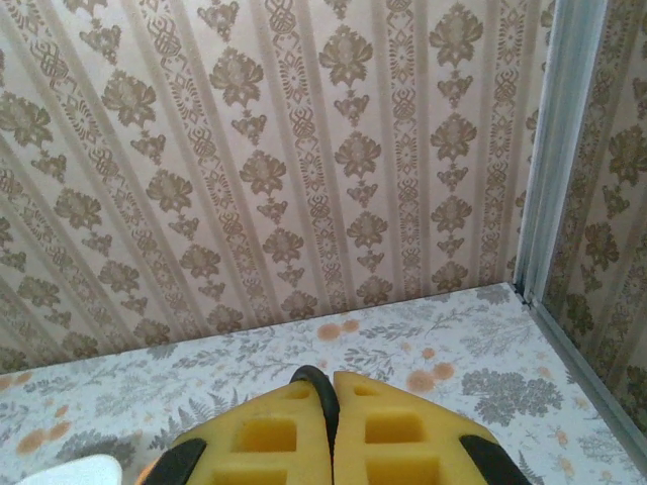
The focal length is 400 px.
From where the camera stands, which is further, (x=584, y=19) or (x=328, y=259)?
(x=328, y=259)

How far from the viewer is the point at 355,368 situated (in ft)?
2.06

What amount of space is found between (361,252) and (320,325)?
0.15 m

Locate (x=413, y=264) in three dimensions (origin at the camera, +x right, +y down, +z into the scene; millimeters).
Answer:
(156, 39, 703)

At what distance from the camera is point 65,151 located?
530mm

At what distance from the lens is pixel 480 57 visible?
0.51 metres

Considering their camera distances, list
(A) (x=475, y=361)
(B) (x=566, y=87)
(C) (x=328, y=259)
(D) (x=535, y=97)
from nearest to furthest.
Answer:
(B) (x=566, y=87)
(D) (x=535, y=97)
(A) (x=475, y=361)
(C) (x=328, y=259)

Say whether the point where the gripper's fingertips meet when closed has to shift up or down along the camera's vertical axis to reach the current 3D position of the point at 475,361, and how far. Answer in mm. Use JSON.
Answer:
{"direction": "down", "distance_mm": 147}

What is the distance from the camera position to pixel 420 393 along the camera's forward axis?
577 millimetres

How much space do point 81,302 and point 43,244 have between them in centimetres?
12.6

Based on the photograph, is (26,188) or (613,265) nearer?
(613,265)

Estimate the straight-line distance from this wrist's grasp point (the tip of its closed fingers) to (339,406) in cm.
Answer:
2.2

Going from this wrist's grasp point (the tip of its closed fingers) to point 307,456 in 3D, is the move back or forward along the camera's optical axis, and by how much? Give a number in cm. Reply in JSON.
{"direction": "back", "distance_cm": 3.4}

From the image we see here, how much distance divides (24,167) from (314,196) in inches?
15.97

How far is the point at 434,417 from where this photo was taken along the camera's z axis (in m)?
0.07

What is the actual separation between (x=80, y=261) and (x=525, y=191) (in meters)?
0.73

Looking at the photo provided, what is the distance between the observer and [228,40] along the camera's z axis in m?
0.47

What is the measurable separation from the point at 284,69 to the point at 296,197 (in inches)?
7.31

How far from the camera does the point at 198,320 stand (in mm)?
730

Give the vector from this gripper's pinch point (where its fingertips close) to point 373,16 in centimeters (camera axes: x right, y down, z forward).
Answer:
(5.6, -30.9, 38.1)

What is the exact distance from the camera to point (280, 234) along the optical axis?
2.104 ft

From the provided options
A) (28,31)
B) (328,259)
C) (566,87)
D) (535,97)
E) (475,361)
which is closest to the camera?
(28,31)

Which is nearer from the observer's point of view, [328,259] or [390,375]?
[390,375]

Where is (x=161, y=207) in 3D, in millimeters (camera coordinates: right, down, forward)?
(-249, -52, 593)

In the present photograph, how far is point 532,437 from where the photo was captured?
1.646ft

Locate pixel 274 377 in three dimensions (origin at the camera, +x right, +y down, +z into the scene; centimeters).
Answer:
(-8.4, 22.0, 64.0)

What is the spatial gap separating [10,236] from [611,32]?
857mm
